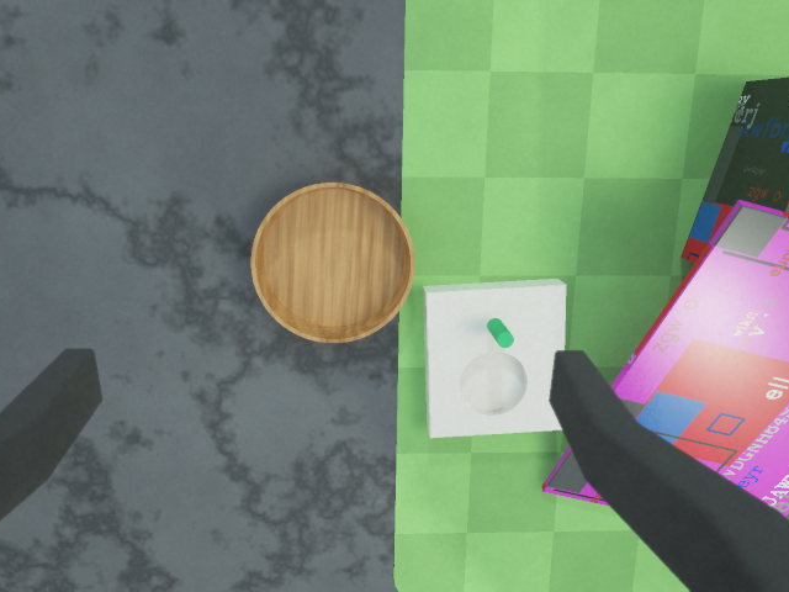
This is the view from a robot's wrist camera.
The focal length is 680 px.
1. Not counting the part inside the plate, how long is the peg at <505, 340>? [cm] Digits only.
2
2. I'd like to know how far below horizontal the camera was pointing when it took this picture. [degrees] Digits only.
75
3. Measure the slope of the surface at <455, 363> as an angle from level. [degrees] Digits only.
0
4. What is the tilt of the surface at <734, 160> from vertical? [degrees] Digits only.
0
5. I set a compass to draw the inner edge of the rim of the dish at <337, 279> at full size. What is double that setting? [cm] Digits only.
7
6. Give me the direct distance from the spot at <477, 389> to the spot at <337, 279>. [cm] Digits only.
9
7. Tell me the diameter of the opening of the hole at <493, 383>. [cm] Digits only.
3
